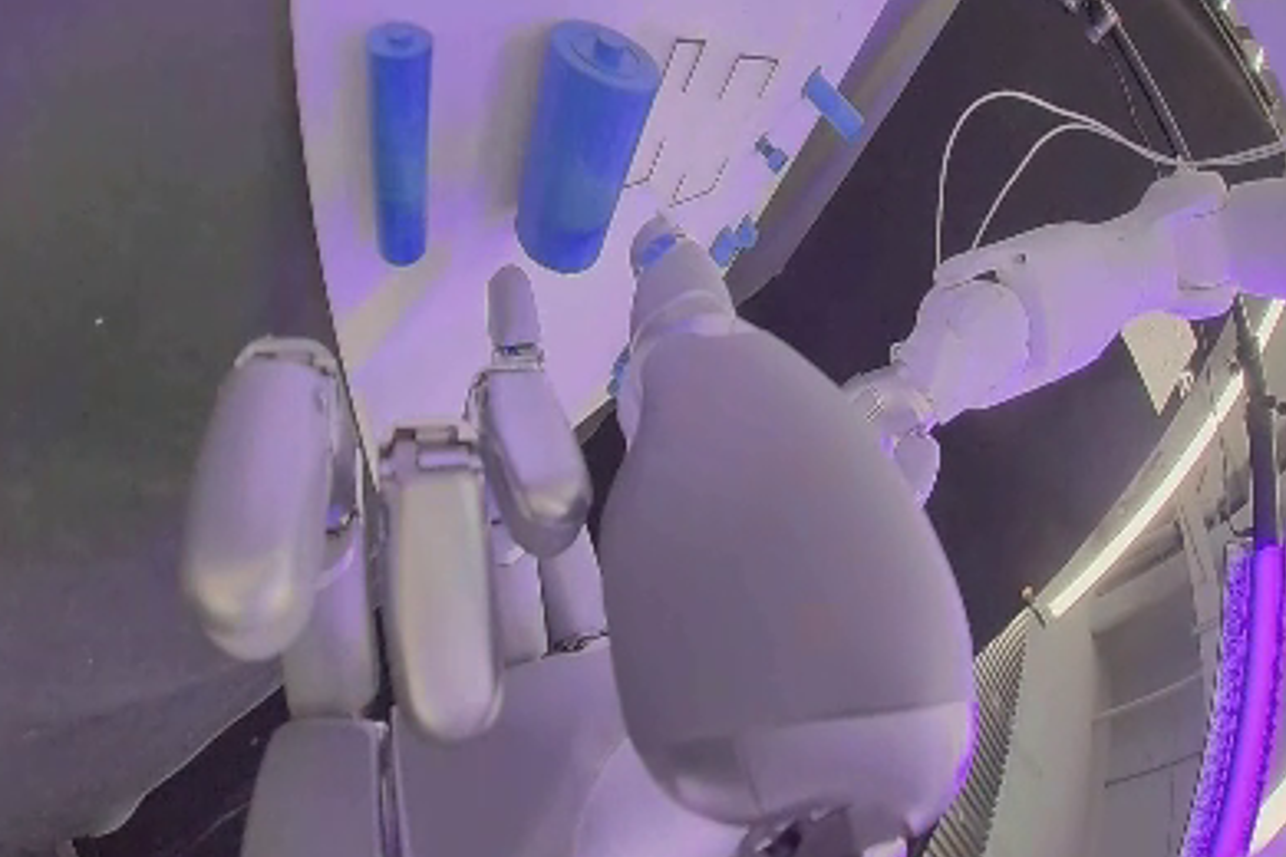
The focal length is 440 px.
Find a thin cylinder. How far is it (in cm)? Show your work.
Position in the image: (397, 140)
Endpoints: (398, 24), (398, 265)
Apparent span = 265 - 24 = 241 px
Actual span ≈ 4.9 cm
Depth = focal length · actual span / apparent span = 440 · 4.9 / 241 = 8.9 cm
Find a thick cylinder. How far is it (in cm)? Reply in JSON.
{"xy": [585, 140], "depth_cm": 11.1}
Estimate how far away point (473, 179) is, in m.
0.126
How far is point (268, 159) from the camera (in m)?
0.078
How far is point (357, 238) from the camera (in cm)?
10.8
